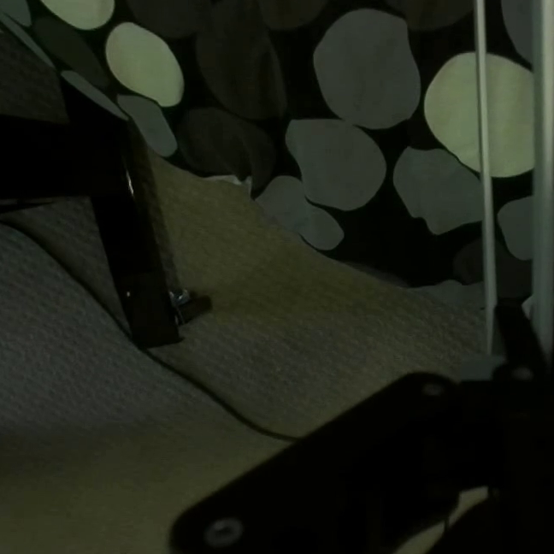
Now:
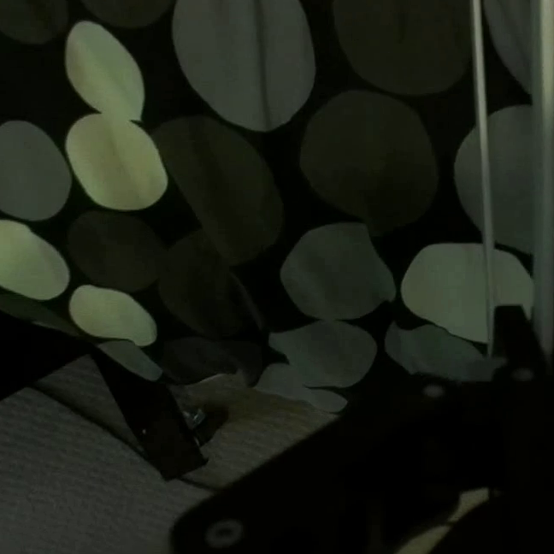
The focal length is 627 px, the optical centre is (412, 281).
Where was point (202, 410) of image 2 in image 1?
[187, 292]
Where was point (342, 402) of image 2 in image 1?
[338, 234]
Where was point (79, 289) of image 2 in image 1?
[119, 26]
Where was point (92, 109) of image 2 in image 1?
out of view
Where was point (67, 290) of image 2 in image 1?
[108, 24]
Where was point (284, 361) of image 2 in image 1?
[295, 173]
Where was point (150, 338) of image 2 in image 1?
[175, 99]
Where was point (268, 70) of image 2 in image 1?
out of view
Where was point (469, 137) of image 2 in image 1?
out of view
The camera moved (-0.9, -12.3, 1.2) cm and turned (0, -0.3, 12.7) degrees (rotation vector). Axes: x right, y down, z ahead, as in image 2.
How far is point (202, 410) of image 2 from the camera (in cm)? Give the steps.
Match in image 1: (187, 292)
Lens distortion: small
Without the rotation = (187, 292) rotated by (0, 0.3, -12.7) degrees = (199, 341)
Parallax in y = 341 - 410 = -69 px
Pixels from centre = 341 - 281 = 60 px
Depth = (focal length * move down - pixels from centre * move ahead) / parallax = (627 * (-12.3) - 60 * 1.2) / (-69) = (-7712.1 - 72) / (-69) = -7784.1 / (-69) = 112.8 cm
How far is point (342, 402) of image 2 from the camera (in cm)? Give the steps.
Match in image 1: (338, 234)
Lens distortion: small
Without the rotation = (338, 234) rotated by (0, 0.3, -12.7) degrees = (333, 251)
Parallax in y = 251 - 402 = -151 px
Pixels from centre = 251 - 281 = -30 px
Depth = (focal length * move down - pixels from centre * move ahead) / parallax = (627 * (-12.3) - (-30) * 1.2) / (-151) = (-7712.1 - (-36)) / (-151) = -7676.1 / (-151) = 50.8 cm
